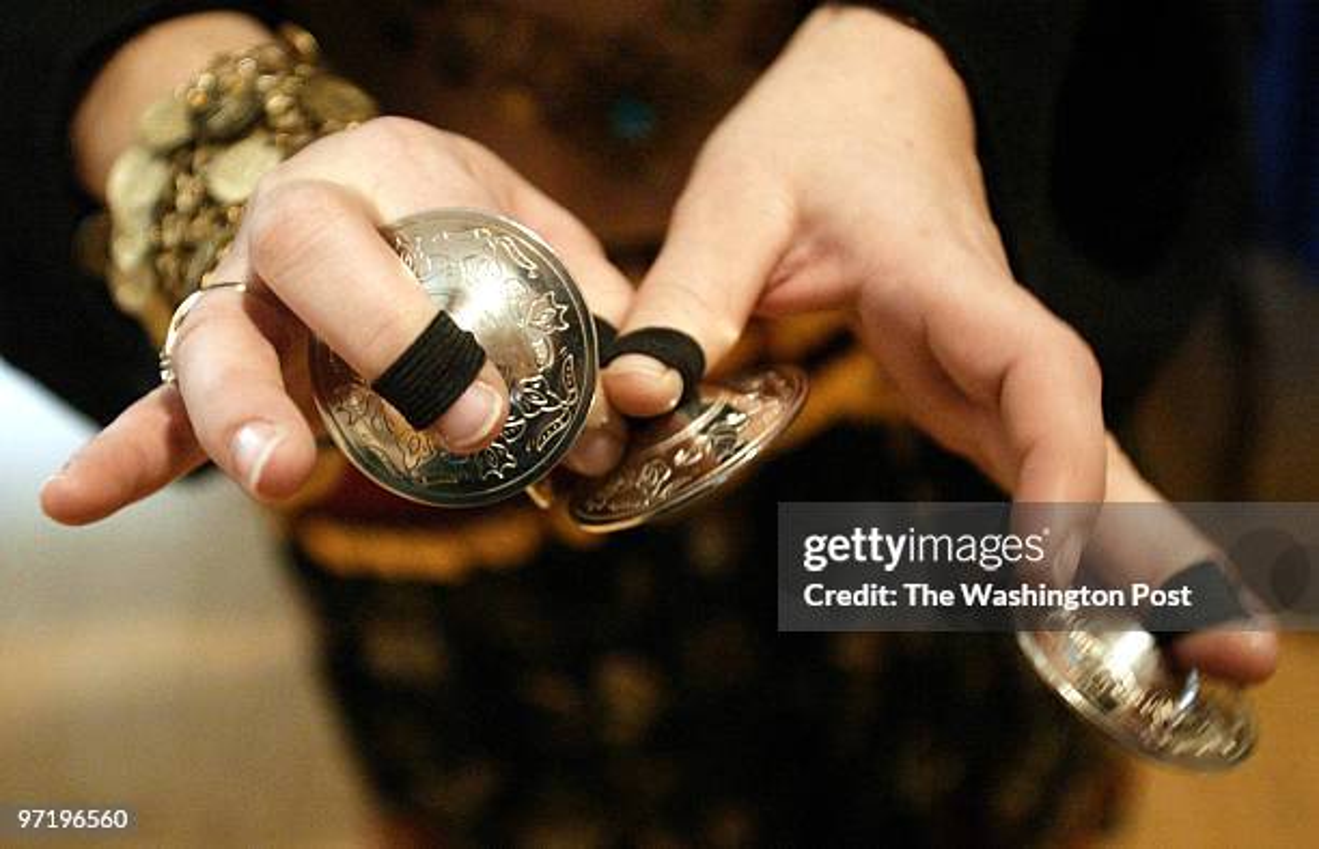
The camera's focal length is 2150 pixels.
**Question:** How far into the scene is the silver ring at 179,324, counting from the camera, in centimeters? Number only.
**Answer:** 41.8

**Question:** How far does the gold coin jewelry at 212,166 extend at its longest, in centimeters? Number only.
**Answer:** 7.1

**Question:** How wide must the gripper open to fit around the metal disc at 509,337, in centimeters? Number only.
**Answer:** 5.6

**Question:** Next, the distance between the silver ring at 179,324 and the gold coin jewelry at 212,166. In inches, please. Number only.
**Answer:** 2.4

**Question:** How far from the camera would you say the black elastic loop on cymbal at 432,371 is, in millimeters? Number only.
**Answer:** 386

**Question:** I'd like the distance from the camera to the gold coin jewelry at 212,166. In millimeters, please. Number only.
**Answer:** 468

